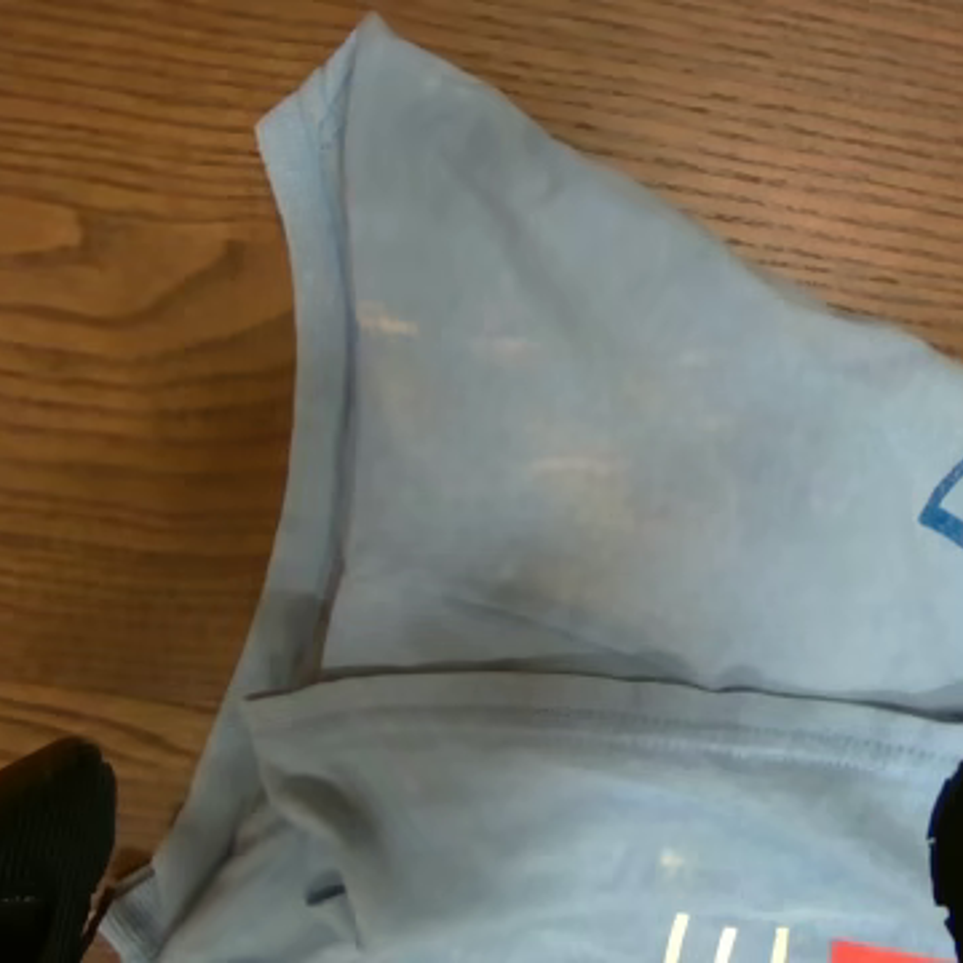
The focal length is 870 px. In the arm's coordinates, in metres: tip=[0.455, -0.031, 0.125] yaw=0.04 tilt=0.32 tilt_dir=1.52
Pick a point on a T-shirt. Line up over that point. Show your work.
T-shirt: at (720, 565)
Where the gripper would land: (513, 549)
Gap right in the picture ≈ 0.052 m
Gap up in the picture ≈ -0.002 m
Picture right, in the arm's axes = (cos(yaw), sin(yaw)) = (cos(0.04), sin(0.04)) = (0.999, 0.040)
Picture up, in the arm's axes = (-sin(yaw), cos(yaw)) = (-0.040, 0.999)
Move = gap right · picture right + gap up · picture up = 0.052 · (0.999, 0.040) + (-0.002) · (-0.040, 0.999) = (0.052, 0.000) m
Goal = tip + move = (0.455, -0.031) + (0.052, 0.000) = (0.507, -0.031) m
Length of the move = √(0.052² + 0.000²) = 0.052 m
Lined up before moving (within 0.02 m)? 0.052 ≥ 0.02, so no
